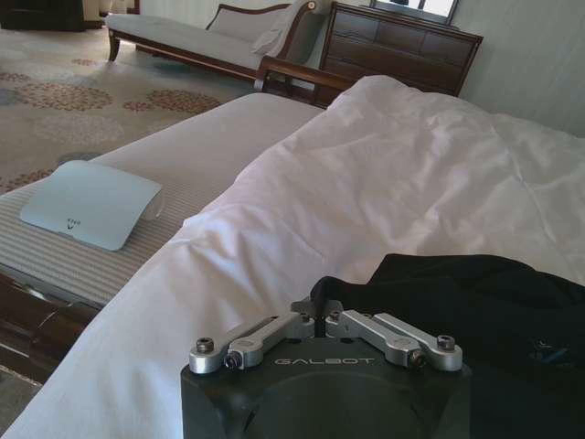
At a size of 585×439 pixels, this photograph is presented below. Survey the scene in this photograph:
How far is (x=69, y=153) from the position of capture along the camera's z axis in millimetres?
1707

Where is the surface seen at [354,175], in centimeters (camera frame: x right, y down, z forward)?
(9.7, -7.8, 57.6)

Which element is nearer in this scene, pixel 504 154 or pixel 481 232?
pixel 481 232

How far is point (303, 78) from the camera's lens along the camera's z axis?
164.6 cm

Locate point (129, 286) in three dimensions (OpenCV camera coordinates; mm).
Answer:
(-139, 53, 306)

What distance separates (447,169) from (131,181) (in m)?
0.611

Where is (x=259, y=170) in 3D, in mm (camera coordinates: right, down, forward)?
(-46, -72, 489)

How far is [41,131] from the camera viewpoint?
5.964 ft

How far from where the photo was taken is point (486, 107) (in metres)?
3.130

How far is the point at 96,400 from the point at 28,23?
4411mm

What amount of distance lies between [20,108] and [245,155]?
1721mm

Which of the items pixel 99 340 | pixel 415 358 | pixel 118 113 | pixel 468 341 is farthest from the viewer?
pixel 118 113

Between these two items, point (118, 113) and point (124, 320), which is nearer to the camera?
point (124, 320)

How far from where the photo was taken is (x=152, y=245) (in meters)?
0.619

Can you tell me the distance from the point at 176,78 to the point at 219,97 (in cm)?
53.1

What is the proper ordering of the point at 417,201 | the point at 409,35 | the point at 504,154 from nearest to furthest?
the point at 417,201, the point at 504,154, the point at 409,35

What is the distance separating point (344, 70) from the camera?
114.76 inches

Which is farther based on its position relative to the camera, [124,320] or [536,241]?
[536,241]

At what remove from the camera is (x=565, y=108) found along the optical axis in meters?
2.960

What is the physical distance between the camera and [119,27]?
117.25 inches

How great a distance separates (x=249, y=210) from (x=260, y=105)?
1180 millimetres

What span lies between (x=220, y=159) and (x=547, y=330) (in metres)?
0.825

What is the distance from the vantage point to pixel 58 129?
186.8cm
